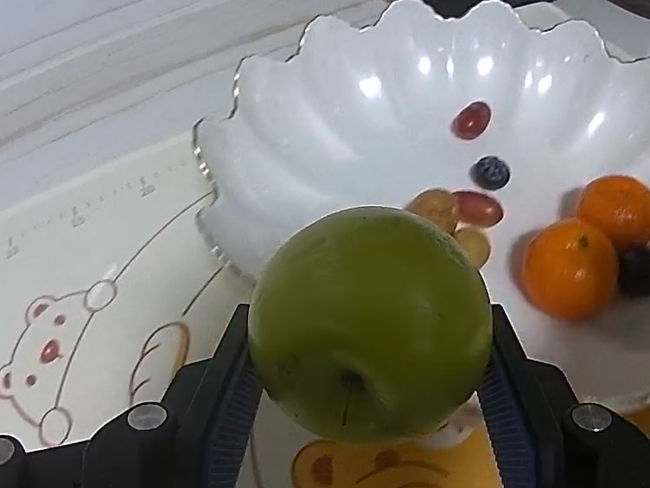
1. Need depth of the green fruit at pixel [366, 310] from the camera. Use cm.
around 9 centimeters
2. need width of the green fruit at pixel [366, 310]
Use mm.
around 45 millimeters
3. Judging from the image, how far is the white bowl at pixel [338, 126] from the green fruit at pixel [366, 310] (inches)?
around 10 inches
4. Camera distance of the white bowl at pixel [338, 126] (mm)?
around 325 millimeters
